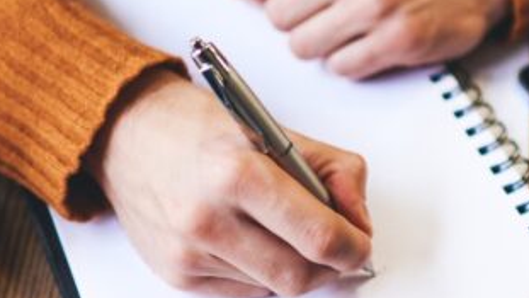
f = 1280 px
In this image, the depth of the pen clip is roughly 0.40 meters.
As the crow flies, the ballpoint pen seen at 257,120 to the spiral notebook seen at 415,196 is 0.07 meters.
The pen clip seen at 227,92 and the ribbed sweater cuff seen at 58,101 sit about 0.08 meters from each other.
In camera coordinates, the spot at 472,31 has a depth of 0.50 meters.
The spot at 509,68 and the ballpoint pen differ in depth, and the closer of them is the ballpoint pen.
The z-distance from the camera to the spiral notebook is 0.45 meters.
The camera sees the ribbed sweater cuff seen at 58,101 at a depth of 0.46 meters.
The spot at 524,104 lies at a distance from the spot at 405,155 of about 0.06 meters.
